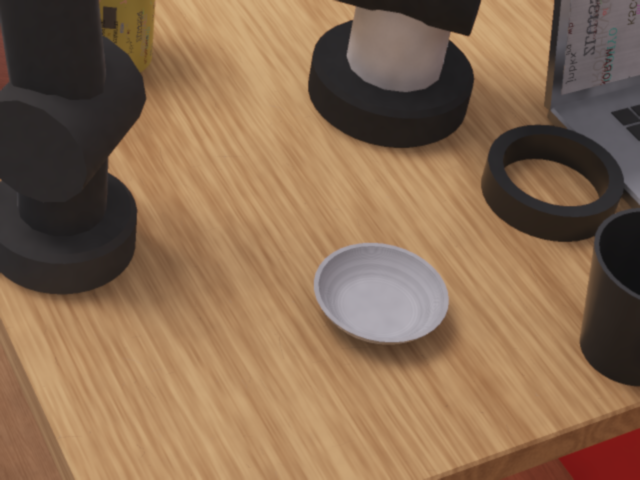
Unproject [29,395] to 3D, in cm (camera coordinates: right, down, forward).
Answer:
(-17.2, 9.2, 83.0)

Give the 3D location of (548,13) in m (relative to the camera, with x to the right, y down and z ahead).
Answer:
(0.191, -0.189, 1.167)

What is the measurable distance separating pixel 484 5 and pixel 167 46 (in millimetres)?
275

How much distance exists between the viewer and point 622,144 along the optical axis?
1033mm

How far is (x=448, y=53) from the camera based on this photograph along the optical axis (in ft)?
3.434

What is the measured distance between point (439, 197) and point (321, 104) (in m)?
0.114

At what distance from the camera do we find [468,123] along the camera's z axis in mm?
1046

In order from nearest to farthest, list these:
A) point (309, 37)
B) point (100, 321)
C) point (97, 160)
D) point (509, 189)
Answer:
point (97, 160)
point (100, 321)
point (509, 189)
point (309, 37)

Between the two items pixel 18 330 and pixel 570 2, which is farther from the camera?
pixel 570 2

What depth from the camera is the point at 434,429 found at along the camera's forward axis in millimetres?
831

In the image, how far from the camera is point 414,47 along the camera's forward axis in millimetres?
979

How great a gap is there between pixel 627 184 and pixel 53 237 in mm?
412

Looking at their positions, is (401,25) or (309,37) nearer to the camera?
(401,25)

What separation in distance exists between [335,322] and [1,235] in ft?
0.690

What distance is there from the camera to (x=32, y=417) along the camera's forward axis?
6.166 feet

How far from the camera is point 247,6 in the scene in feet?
3.663

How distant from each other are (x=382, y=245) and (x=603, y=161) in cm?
19.2

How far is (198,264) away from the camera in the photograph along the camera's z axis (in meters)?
0.903

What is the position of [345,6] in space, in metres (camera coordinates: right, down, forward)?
(0.021, -0.189, 1.135)

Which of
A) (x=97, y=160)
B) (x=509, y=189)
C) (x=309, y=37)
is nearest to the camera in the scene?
(x=97, y=160)

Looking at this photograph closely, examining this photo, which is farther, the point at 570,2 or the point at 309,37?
the point at 309,37

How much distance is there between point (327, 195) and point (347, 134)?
65 mm

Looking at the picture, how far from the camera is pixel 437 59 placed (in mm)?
1001
